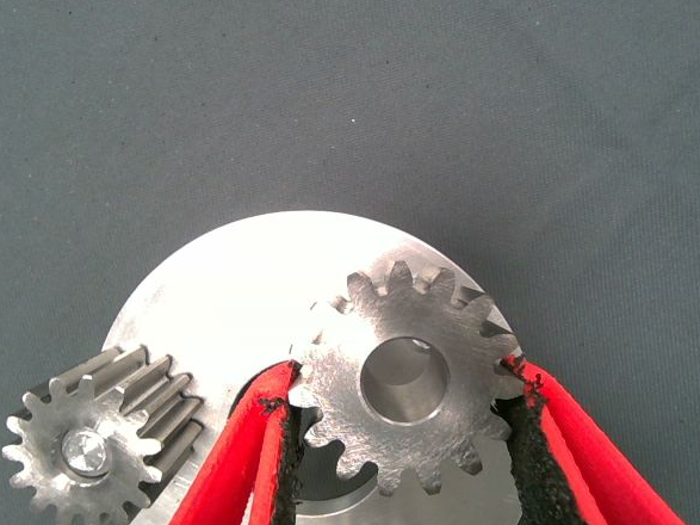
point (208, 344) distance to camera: 0.138 m.
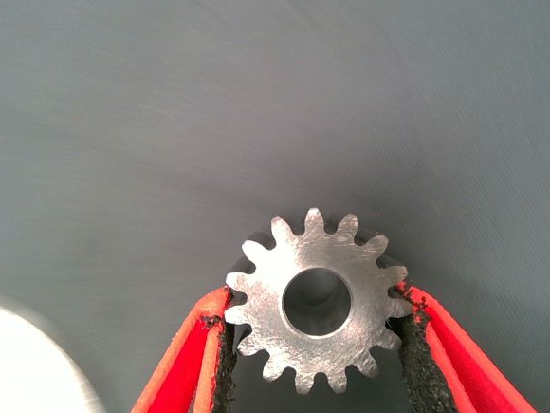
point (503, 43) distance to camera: 0.119 m.
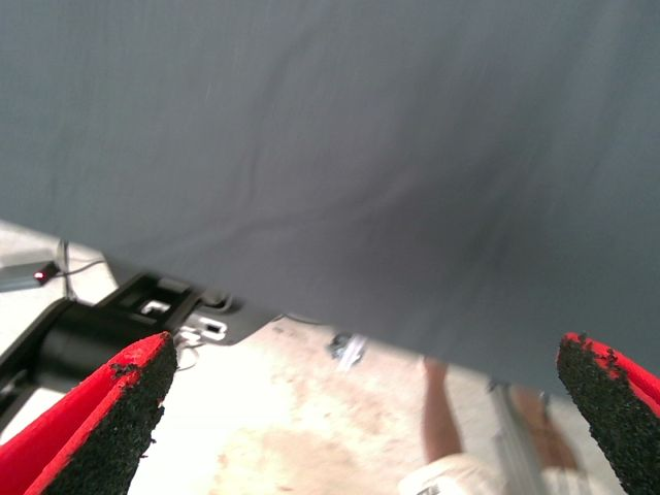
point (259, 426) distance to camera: 1.667 m.
